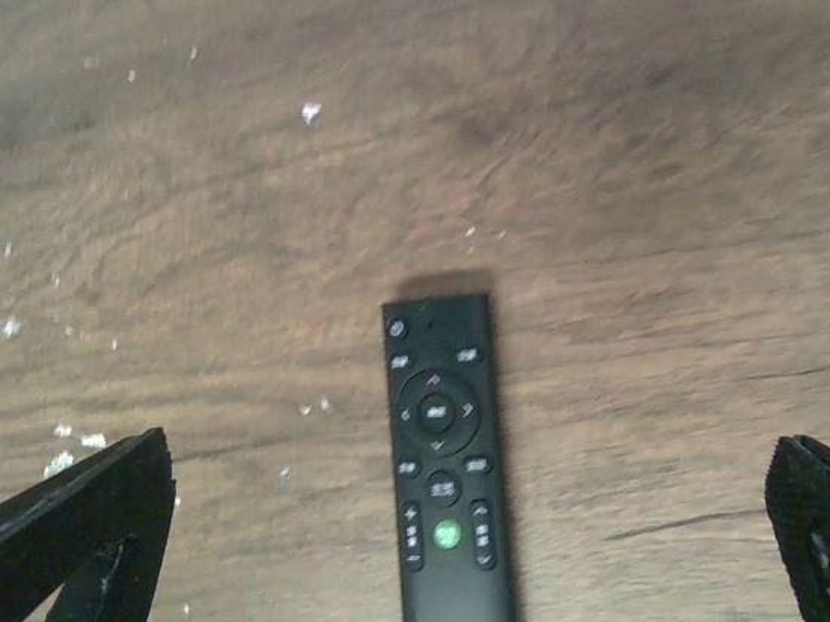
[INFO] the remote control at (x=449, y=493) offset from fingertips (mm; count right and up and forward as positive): (-13, -83, 73)
